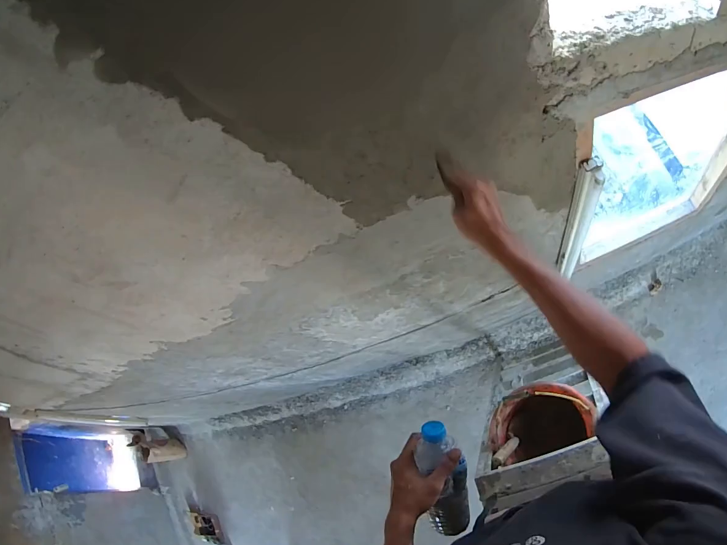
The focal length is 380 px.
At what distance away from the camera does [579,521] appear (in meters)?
0.254

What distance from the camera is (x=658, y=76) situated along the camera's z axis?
0.459 metres

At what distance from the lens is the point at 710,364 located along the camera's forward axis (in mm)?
1652

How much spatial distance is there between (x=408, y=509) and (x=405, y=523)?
0.076ft

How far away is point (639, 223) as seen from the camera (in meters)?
1.441

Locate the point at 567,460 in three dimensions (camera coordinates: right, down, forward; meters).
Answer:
(0.405, 0.413, 0.646)

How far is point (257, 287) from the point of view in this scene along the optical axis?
89.9cm

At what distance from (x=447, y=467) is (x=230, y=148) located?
502mm

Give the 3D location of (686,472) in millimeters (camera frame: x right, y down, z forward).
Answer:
(214, 152, 165)

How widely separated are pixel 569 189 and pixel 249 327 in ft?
3.222

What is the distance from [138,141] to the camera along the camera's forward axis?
379mm

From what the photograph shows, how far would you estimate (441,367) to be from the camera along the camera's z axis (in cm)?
258.3

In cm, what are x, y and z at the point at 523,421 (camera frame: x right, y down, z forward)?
(44.3, 44.6, 97.2)

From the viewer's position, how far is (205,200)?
553 millimetres

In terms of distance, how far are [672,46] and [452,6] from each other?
434mm

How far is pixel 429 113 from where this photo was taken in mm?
475
